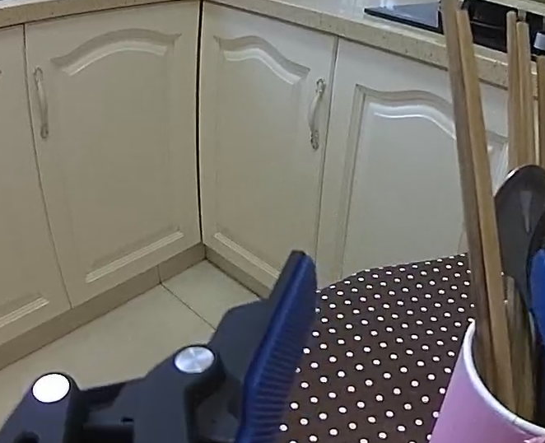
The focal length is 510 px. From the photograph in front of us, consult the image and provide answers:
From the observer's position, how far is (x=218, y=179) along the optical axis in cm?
128.0

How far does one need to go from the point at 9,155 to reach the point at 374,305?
2.717ft

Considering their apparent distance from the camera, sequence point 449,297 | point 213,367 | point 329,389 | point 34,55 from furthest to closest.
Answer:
point 34,55, point 449,297, point 329,389, point 213,367

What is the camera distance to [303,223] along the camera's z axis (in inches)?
44.00

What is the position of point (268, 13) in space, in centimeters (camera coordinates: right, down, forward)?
(-2.1, -40.4, 94.7)

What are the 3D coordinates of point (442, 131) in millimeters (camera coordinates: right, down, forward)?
(275, -145, 780)

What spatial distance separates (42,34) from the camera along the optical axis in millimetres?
850

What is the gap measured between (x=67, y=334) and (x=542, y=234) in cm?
125.2

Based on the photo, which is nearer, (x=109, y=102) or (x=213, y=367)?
(x=213, y=367)

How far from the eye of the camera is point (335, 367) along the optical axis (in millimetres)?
310

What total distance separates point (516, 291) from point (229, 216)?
3.792ft

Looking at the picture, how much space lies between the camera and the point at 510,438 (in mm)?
154

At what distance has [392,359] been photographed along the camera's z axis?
31.5 cm

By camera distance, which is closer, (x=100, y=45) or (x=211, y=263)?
(x=100, y=45)

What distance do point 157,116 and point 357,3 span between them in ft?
1.711

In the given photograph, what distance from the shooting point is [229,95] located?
1123 mm

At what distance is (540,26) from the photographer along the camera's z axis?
0.728 meters

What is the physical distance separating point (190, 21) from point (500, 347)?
1.070m

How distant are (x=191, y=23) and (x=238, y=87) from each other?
0.190 meters

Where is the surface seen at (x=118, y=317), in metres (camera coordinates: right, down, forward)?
(-0.416, 0.258, 1.285)

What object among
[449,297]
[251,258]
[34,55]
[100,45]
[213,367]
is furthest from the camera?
[251,258]

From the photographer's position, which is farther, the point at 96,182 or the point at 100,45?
the point at 96,182

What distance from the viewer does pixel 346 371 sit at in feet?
1.008
